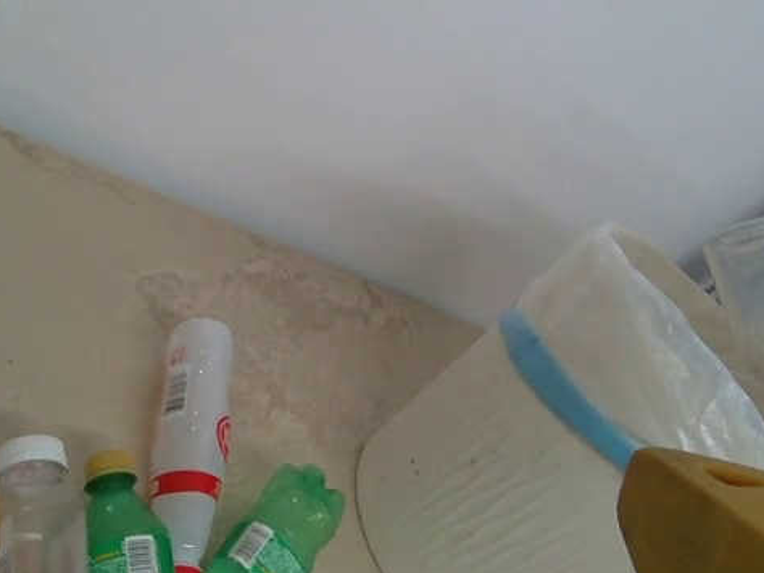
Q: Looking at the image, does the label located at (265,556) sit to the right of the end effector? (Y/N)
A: N.
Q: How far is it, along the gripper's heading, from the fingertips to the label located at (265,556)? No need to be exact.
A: 21 centimetres in the pointing direction.
